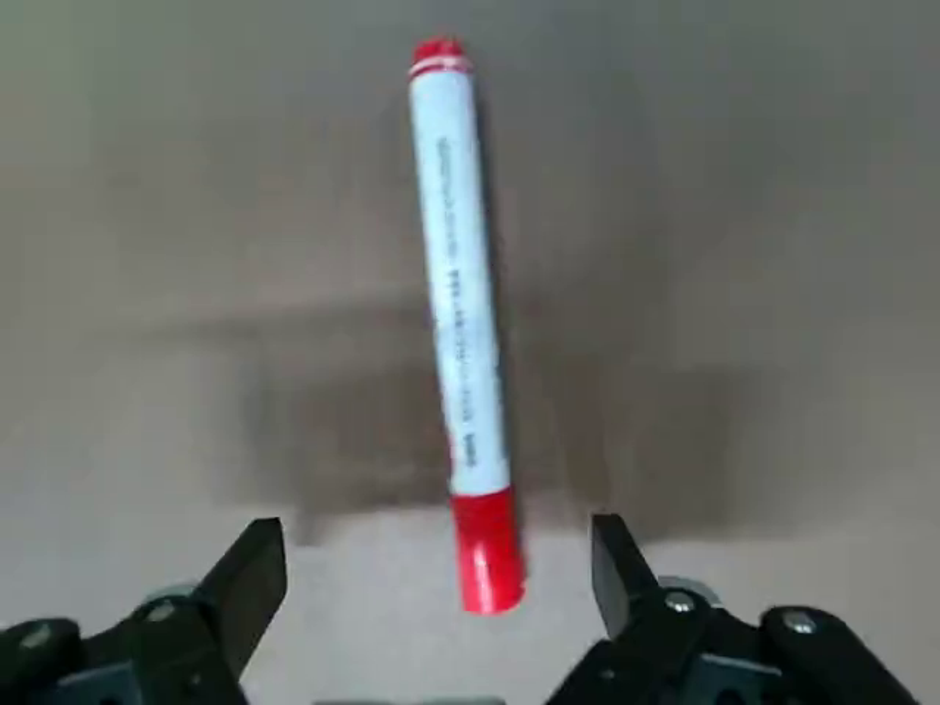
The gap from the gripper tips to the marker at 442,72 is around 4.9 in.
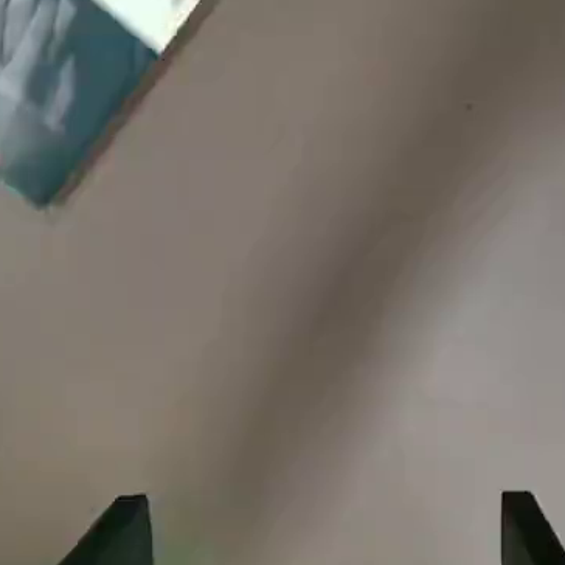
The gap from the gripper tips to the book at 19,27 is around 17.4 in.
